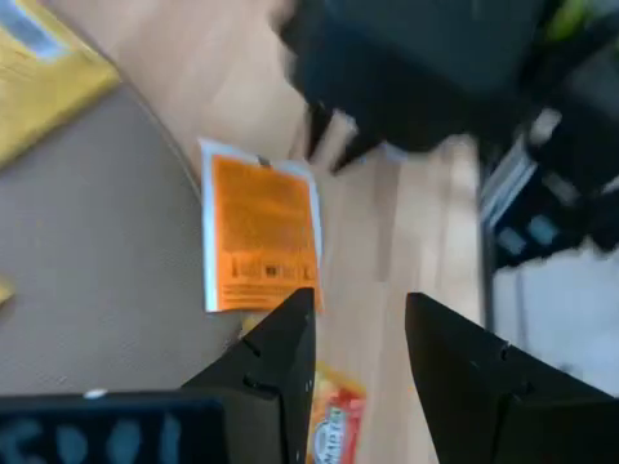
How far from the camera would you say the orange packet at <261, 231> is?
1) 7.7 inches
2) 12.4 inches
3) 4.8 inches
1
3.6 inches: is the point at <98, 233> farther than that from the camera?
1) Yes
2) No
1
the depth at the point at <406, 84>?
1) 3.6 inches
2) 2.3 inches
1
